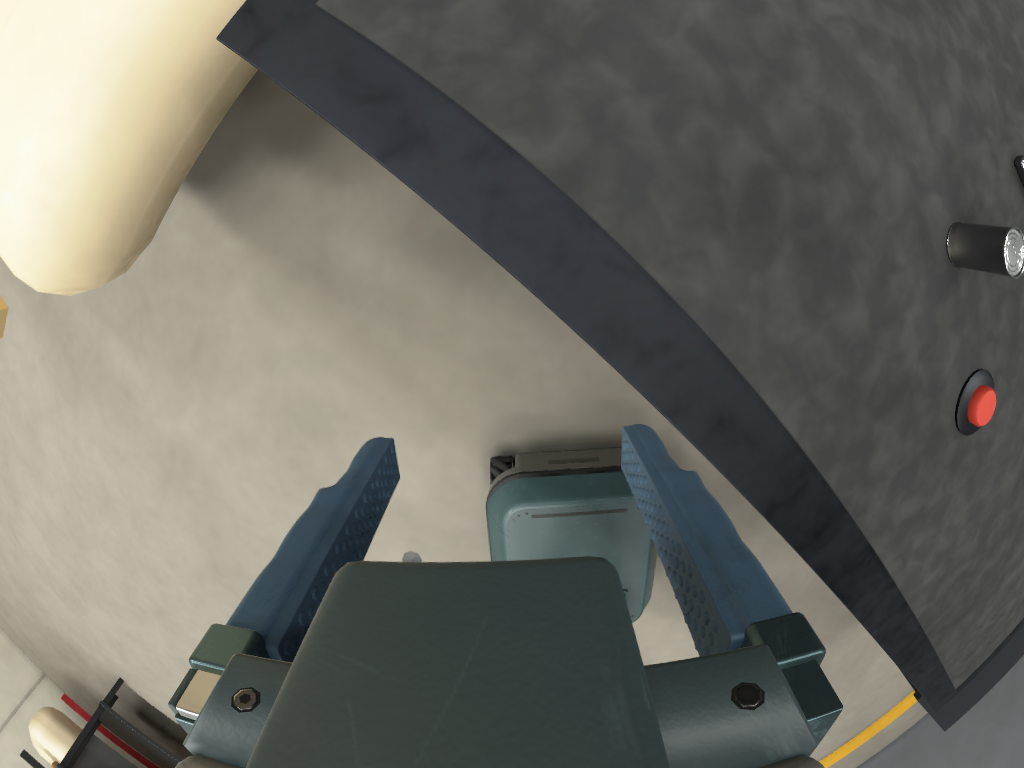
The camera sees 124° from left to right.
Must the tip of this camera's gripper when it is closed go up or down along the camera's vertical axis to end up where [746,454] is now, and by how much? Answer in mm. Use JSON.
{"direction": "down", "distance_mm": 46}

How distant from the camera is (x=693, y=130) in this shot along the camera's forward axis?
341 millimetres

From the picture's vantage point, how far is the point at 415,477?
1418 millimetres

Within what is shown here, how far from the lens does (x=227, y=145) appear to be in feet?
3.646

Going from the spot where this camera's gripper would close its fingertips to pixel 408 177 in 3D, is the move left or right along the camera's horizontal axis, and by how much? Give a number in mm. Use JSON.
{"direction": "left", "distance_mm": 85}

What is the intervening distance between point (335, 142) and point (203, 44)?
0.766 metres

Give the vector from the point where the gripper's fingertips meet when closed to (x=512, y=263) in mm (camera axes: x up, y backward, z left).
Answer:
(125, -216, -2)

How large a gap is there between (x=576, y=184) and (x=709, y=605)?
34.7 cm

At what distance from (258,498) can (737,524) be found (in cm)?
167.5

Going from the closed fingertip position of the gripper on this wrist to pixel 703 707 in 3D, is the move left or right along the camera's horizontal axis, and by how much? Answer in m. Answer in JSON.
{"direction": "right", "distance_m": 0.025}

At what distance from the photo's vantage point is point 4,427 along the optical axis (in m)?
1.421

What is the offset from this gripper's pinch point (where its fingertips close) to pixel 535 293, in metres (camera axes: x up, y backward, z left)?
(0.100, -0.224, -0.021)

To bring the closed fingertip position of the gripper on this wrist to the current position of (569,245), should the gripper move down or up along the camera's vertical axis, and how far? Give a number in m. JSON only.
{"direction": "up", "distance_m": 0.139}

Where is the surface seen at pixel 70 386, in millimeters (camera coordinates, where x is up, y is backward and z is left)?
(-10, -1346, 1819)

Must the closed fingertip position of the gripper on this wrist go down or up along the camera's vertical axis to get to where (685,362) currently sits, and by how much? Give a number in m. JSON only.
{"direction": "up", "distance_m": 0.044}

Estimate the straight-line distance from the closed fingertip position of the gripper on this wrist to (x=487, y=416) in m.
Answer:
1.192

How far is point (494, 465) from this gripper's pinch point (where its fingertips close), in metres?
1.241

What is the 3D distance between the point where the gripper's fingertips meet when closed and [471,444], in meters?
1.231

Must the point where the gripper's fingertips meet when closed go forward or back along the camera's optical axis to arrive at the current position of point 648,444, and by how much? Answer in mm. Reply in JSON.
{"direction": "back", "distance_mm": 22}

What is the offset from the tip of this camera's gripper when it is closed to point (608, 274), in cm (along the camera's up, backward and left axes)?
(11.7, -21.8, -8.2)
